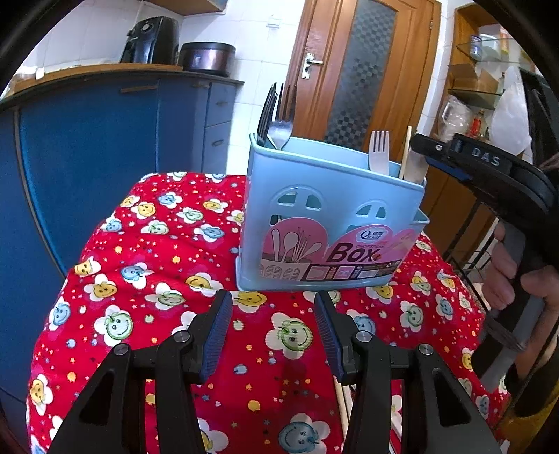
Determine whether the spot at pixel <389, 220> is positioned at a distance of less than 21 cm from the camera. Answer: Yes.
What's the distance from my viewpoint to the spot at pixel <359, 179>? Roughly is fine. Answer: 14 cm.
How far from the camera would you say the spot at pixel <289, 248> is? Roughly is fine. Answer: 17 cm.
Determine whether the spot at pixel <280, 337> is positioned farther from the camera than the spot at pixel <167, 281>. Answer: No.
does the camera sit more than 60 cm from the spot at pixel <394, 268> Answer: No.
Please tell me the depth of the spot at pixel <228, 255> as seen from the camera. Roughly is fine. Answer: 25 cm.
Between the spot at pixel <280, 337> and the spot at pixel <228, 255>, how far is it? Roughly is fine. Answer: 12 cm.
